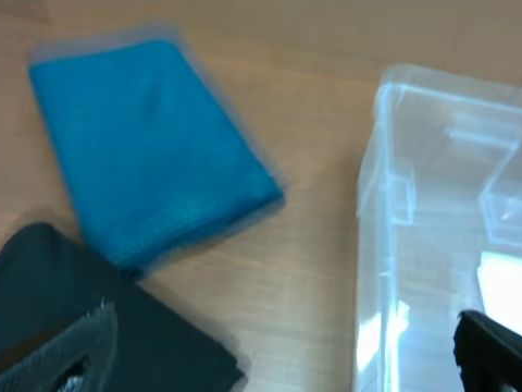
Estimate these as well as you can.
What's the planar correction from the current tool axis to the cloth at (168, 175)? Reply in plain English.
Move the gripper 4.8 in left and 2.9 in down.
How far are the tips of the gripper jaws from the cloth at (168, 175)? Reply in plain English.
It measures 12.2 in.
